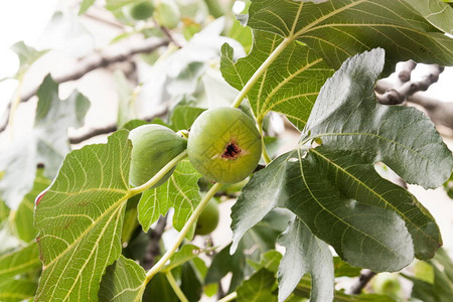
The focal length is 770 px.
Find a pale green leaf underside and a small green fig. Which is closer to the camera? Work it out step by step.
Pale green leaf underside: at (279, 78), depth ≈ 48.0 cm
Small green fig: at (224, 145), depth ≈ 41.8 cm
Depths: 41.8 < 48.0
Answer: small green fig
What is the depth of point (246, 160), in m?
0.424
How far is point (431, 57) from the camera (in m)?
0.422
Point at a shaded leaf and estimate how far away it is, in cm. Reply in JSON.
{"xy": [352, 175], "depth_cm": 41.9}
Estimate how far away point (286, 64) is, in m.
0.472
